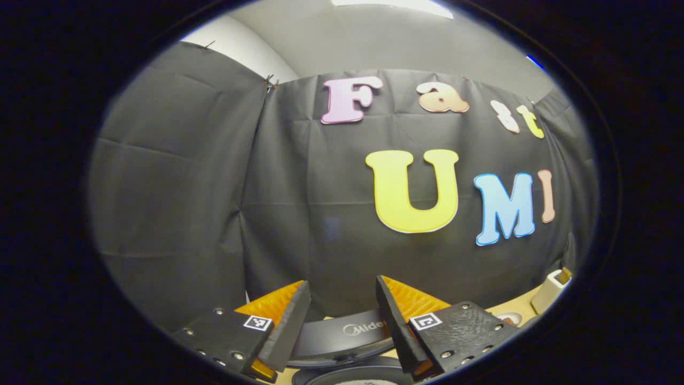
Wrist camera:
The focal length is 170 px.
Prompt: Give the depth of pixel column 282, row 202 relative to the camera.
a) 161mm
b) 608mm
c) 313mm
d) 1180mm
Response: b

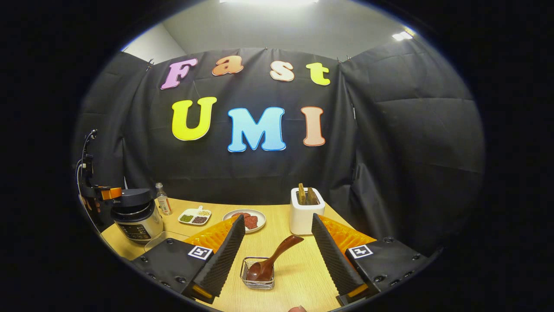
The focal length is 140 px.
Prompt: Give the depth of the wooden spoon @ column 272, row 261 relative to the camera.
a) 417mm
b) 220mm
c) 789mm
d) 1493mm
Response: b

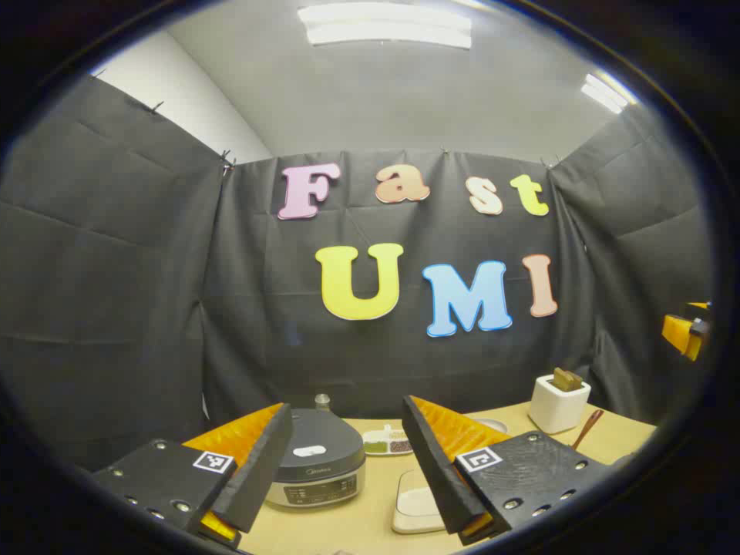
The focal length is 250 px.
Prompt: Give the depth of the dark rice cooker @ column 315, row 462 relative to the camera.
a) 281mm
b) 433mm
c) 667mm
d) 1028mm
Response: a

